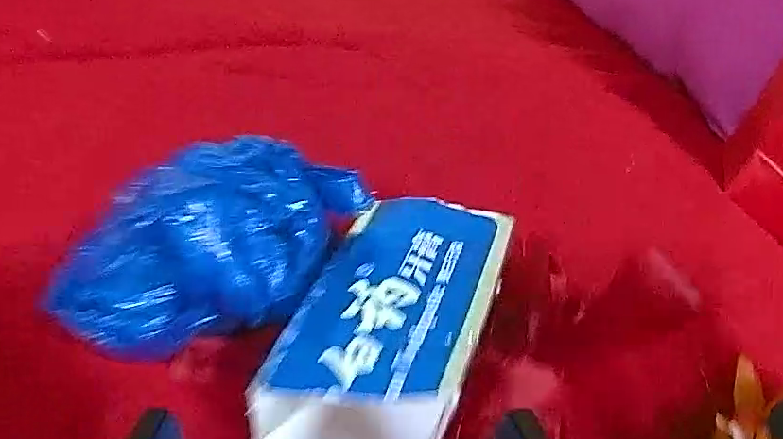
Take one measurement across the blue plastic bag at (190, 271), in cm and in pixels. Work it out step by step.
Actual size ≈ 9.1 cm
Opposite edges: (125, 357), (288, 144)
Apparent size = √((288 - 125)² + (357 - 144)²) = 268 px
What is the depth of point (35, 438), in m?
0.173
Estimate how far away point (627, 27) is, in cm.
45.7
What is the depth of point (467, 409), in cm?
17.4
